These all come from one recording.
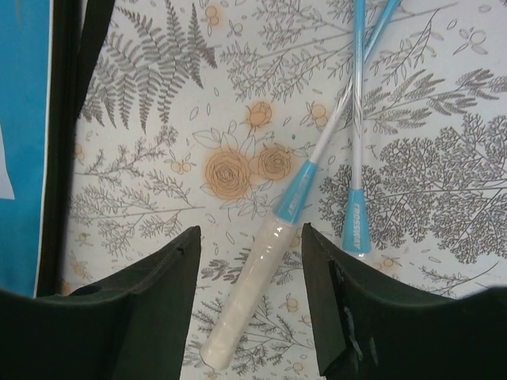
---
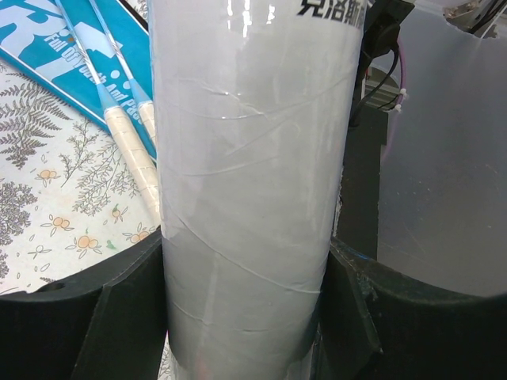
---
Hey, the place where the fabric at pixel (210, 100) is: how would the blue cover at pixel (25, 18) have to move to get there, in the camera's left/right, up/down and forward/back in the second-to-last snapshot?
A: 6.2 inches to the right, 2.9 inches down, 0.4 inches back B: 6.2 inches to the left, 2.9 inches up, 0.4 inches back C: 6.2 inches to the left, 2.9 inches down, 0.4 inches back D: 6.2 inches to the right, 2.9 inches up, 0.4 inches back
A
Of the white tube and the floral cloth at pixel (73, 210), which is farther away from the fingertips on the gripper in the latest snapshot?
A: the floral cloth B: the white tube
A
